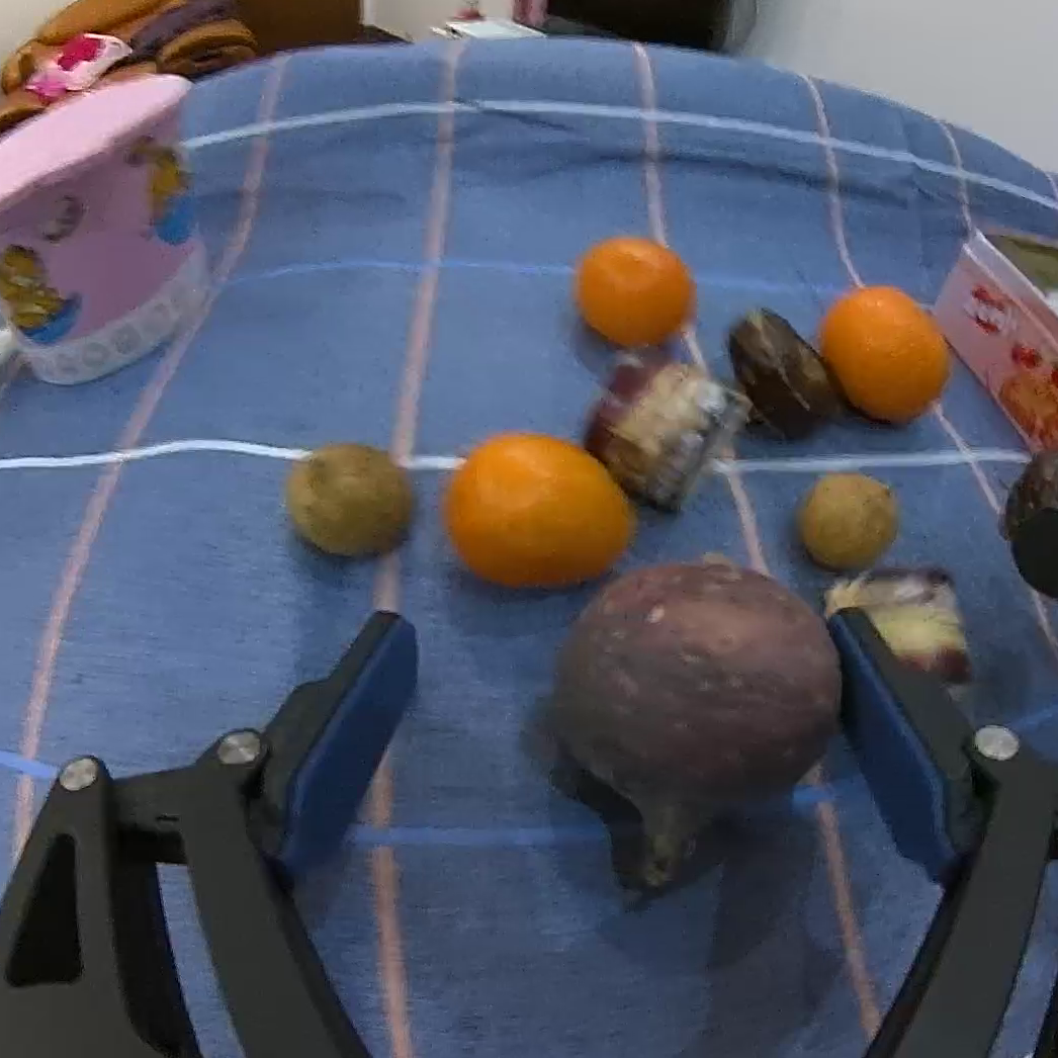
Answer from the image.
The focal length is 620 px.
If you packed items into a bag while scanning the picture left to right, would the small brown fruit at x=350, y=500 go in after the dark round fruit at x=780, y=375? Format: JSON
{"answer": "no"}
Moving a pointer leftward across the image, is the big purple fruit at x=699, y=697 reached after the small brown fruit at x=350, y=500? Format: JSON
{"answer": "no"}
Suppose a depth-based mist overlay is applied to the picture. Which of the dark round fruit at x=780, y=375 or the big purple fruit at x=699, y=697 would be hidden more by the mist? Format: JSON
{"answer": "the dark round fruit"}
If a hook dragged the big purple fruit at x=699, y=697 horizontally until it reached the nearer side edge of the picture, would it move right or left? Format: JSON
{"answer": "right"}
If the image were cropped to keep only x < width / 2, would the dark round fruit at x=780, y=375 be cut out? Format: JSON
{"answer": "yes"}
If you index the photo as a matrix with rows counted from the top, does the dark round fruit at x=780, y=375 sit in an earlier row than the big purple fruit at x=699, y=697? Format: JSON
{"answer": "yes"}
